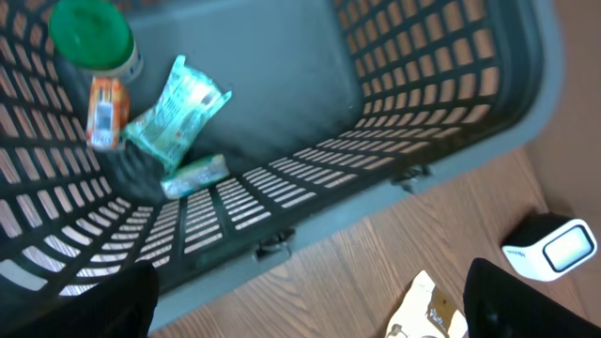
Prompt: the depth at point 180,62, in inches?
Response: Approximately 14.7 in.

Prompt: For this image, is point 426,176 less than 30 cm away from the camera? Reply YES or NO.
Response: YES.

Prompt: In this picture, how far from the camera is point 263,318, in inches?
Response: Approximately 18.1 in.

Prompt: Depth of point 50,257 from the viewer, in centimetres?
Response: Approximately 20.1 cm.

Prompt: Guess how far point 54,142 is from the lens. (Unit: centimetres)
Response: Approximately 27.6 cm.

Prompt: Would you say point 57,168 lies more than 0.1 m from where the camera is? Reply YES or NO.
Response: YES.

